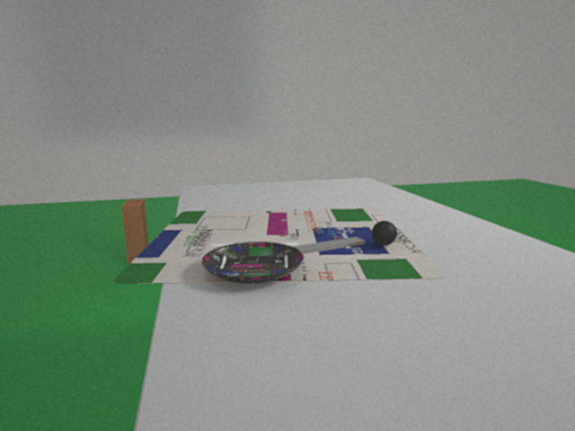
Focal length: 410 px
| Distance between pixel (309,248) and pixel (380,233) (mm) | 112 |
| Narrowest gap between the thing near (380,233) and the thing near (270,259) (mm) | 135 |
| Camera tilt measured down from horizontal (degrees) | 14 |
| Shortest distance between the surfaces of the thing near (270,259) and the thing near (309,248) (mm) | 13 |
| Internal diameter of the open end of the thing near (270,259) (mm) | 134 |
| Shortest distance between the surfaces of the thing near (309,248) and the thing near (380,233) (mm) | 13 |
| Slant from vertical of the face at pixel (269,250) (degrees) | 54 |
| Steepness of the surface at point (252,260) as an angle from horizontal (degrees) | 0 |
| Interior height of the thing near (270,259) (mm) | 16 |
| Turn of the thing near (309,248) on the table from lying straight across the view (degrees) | 24 |
